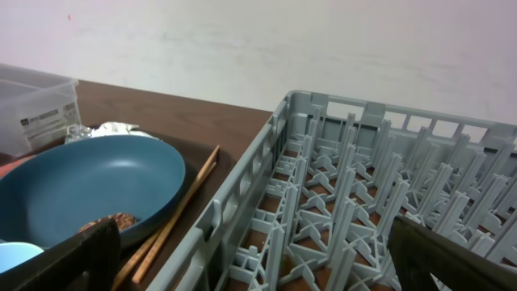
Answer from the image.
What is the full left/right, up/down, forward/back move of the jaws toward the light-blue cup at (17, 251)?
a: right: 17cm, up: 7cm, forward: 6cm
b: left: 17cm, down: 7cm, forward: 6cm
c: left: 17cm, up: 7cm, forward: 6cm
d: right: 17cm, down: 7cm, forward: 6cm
b
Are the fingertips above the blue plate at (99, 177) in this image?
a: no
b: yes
a
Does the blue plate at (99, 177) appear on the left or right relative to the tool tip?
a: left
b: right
a
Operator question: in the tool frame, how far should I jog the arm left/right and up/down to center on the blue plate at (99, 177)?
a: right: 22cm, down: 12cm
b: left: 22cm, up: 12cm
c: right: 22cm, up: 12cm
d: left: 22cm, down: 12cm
d
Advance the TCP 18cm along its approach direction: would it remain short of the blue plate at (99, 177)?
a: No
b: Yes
b
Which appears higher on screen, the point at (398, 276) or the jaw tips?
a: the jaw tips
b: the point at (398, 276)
a
